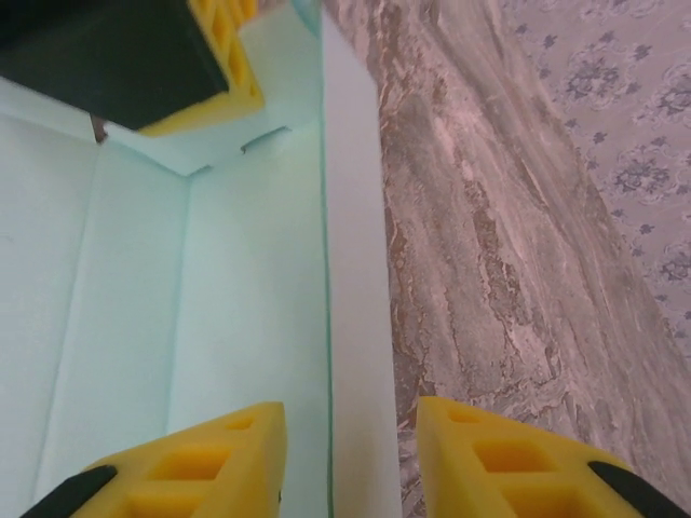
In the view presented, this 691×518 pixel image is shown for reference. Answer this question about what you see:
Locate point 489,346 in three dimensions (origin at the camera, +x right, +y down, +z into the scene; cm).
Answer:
(10.1, 6.2, 29.9)

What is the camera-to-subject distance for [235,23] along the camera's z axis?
126mm

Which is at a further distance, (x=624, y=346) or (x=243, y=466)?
(x=624, y=346)

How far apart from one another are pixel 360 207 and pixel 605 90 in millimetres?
435

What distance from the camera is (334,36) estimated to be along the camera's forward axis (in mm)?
126

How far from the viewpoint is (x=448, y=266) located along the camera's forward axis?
0.970 feet

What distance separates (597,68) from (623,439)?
1.175ft

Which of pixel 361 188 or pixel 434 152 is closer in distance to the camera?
pixel 361 188

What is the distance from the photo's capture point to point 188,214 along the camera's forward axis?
179 millimetres

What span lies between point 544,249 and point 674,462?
25.5 cm

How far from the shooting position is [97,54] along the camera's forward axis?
10.0 centimetres

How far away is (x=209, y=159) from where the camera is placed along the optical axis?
6.78 inches

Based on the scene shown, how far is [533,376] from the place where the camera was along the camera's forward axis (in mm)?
319

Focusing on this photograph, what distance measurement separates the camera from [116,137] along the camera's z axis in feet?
0.531

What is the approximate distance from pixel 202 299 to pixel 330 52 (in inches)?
3.95

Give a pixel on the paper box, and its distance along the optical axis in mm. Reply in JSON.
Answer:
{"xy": [216, 302], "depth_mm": 159}

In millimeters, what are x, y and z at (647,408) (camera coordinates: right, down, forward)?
(290, 144, 403)
